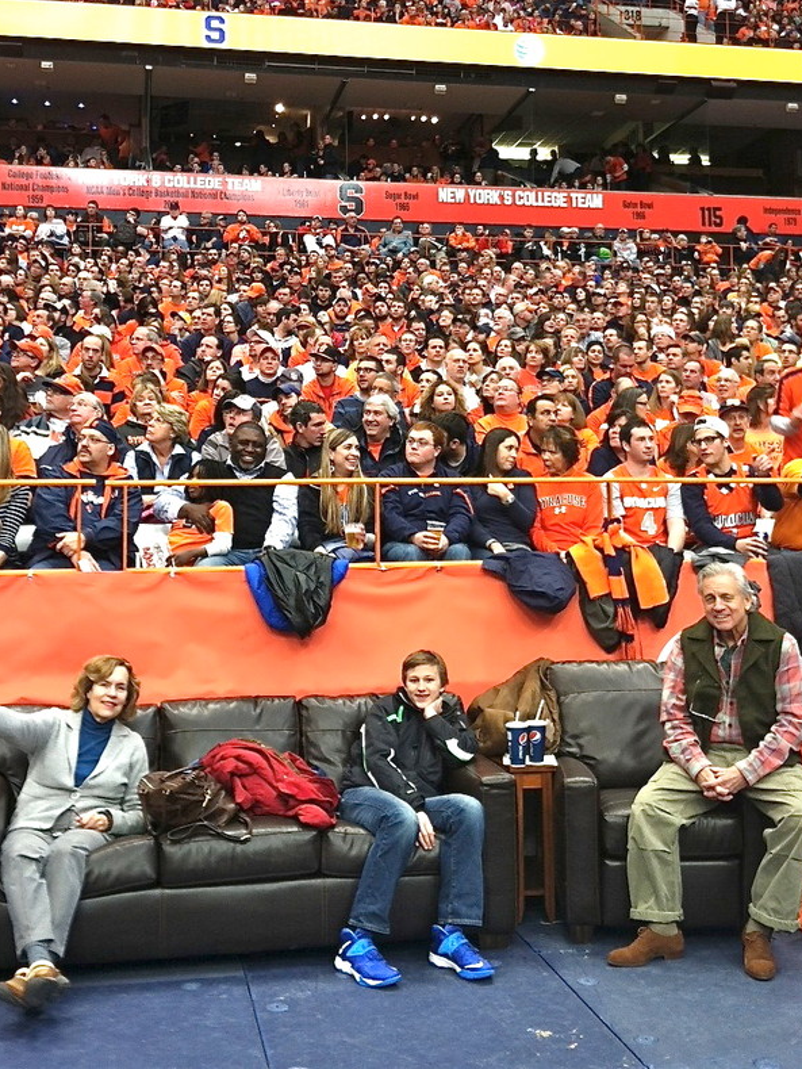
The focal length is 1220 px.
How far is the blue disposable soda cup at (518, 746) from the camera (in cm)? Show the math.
Edge pixels: (516, 719), (518, 767)
True size ≈ 20.5 cm
Size in the image = √((518 − 516)² + (767 − 719)²) = 48 px
Depth = focal length × true size / size in the image = 1220 × 20.5 / 48 = 521.0 cm
